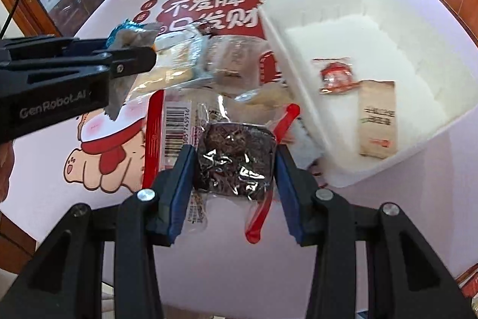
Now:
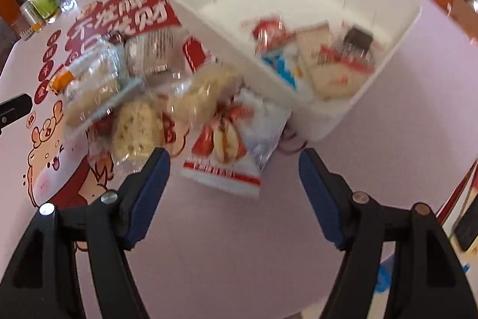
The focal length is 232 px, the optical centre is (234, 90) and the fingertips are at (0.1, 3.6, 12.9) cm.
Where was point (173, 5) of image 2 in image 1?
[262, 19]
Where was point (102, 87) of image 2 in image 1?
[177, 69]
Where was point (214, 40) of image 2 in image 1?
[286, 65]
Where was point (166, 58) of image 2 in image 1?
[241, 65]
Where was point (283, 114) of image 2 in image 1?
[316, 152]
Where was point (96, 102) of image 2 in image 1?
[166, 80]
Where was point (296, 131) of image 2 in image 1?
[322, 171]
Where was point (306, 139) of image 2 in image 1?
[327, 182]
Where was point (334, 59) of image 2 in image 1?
[385, 120]
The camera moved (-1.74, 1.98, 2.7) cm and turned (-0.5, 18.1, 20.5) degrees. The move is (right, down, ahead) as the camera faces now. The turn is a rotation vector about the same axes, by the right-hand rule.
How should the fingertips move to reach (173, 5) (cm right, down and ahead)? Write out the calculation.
In image 1: (262, 19)
Lens distortion: too large to triangulate
Depth ≈ 31.0 cm
Right of the camera ≈ -8.7 cm
Down from the camera ≈ -12.2 cm
From the fingertips = (right, down, depth) − fingertips = (-8.7, -12.2, 31.0) − (0.1, 3.6, 12.9) = (-8.8, -15.8, 18.1) cm
Between the fingers? no
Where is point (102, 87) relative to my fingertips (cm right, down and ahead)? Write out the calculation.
In image 1: (177, 69)
Lens distortion: too large to triangulate
Depth ≈ 25.7 cm
Right of the camera ≈ -16.5 cm
Down from the camera ≈ -0.3 cm
From the fingertips = (right, down, depth) − fingertips = (-16.5, -0.3, 25.7) − (0.1, 3.6, 12.9) = (-16.6, -3.9, 12.8) cm
Between the fingers? no
